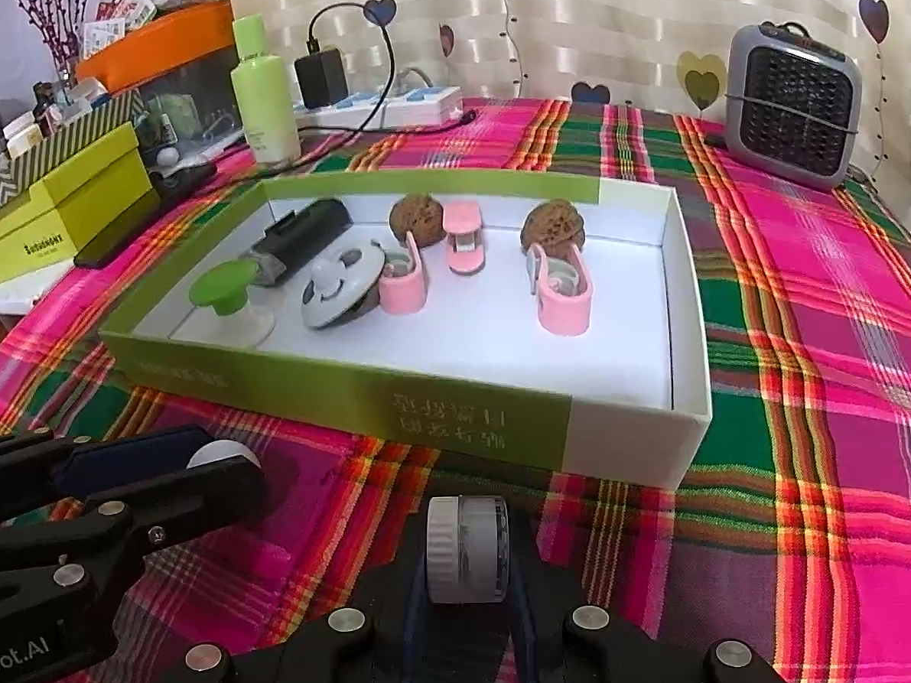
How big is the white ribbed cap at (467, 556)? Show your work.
Actual size ~ 2.7 cm
Opposite edges: (467, 495), (467, 603)
Size in pixels = 603 - 495 = 108 px
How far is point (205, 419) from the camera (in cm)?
17.4
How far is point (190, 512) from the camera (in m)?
0.10
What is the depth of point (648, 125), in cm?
37.7
